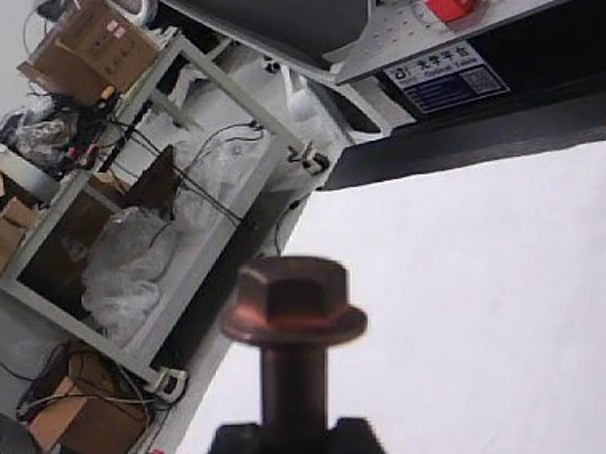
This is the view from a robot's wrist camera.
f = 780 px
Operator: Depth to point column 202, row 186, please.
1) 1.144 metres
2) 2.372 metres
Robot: 2
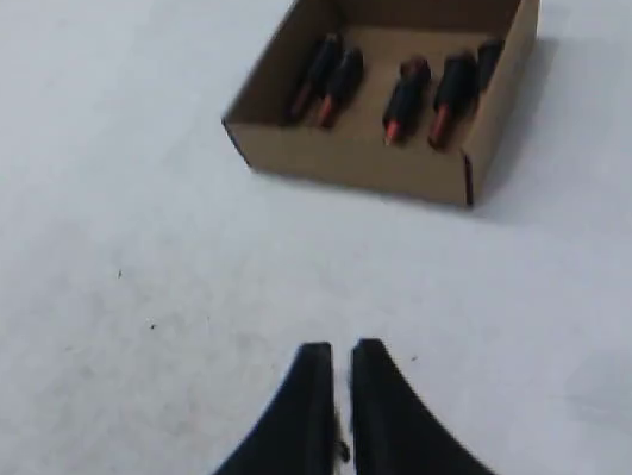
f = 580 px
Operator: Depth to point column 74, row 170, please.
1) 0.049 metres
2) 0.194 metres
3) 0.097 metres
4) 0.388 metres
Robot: 4
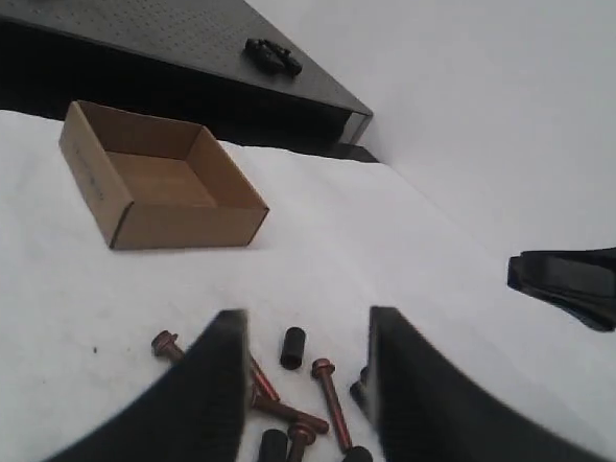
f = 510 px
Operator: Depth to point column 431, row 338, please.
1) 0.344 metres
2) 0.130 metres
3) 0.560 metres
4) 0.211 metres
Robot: 3
